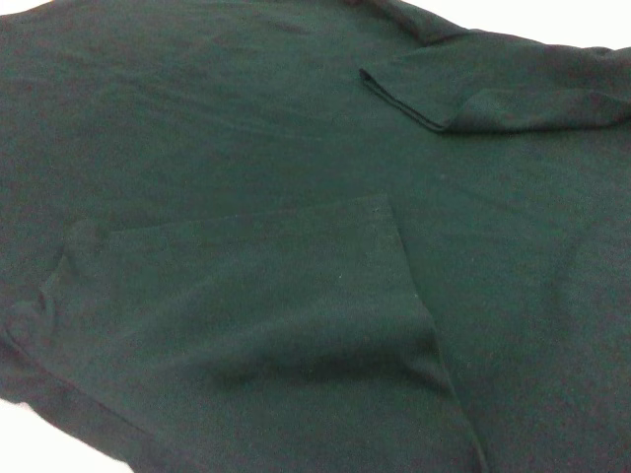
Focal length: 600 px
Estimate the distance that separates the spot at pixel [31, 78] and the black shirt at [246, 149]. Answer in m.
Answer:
0.228
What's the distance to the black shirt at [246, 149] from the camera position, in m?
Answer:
0.399
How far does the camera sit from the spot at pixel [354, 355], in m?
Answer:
0.265
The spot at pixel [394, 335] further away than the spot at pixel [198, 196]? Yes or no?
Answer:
no
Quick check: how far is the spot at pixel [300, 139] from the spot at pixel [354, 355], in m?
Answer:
0.185
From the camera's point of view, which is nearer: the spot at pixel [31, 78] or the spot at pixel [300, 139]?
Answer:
spot at pixel [300, 139]
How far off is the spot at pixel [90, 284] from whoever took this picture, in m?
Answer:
0.317
